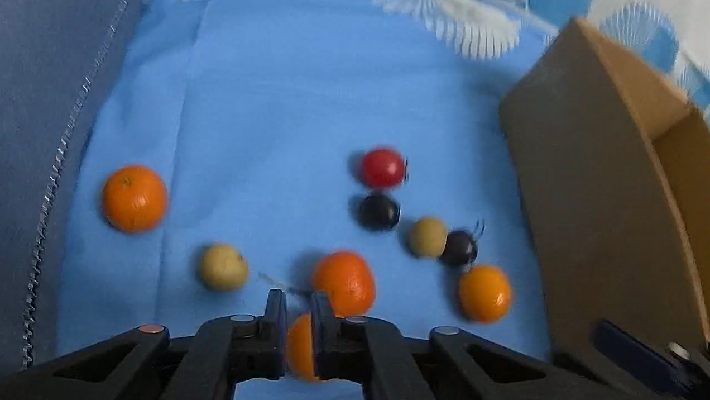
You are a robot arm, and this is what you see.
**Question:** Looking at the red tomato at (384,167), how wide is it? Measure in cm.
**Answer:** 3.3

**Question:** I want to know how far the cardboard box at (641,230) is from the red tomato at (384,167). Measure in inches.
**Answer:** 7.5

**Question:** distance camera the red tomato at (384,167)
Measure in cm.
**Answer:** 28.0

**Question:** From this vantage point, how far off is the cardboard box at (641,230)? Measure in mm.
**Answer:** 210

